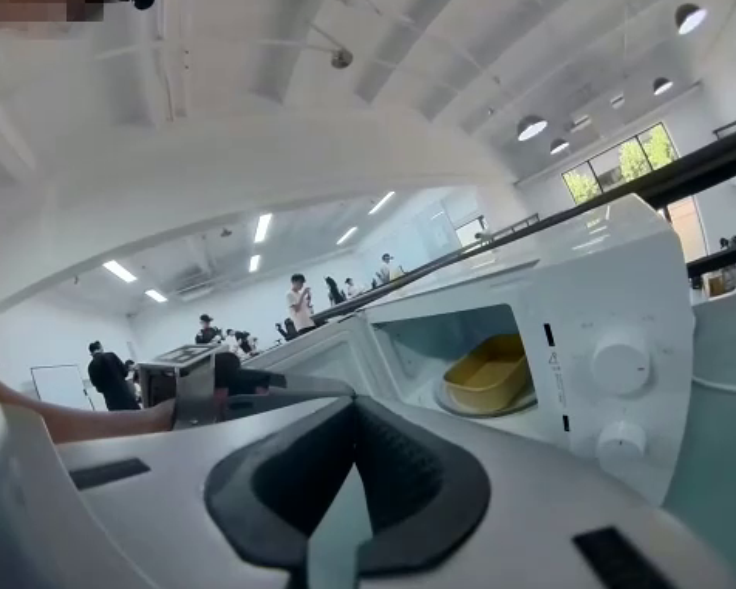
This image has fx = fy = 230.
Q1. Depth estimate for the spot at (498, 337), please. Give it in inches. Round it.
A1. That's 17 inches.

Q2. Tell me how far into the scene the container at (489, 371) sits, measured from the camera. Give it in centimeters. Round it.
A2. The camera is 40 centimeters from the container at (489, 371).

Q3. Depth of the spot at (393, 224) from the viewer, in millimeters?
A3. About 5419 millimeters.

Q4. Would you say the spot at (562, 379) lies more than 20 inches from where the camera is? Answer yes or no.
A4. no

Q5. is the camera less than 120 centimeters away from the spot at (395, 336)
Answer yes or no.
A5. yes

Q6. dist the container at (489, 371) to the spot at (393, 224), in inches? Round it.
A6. Best guess: 211 inches.

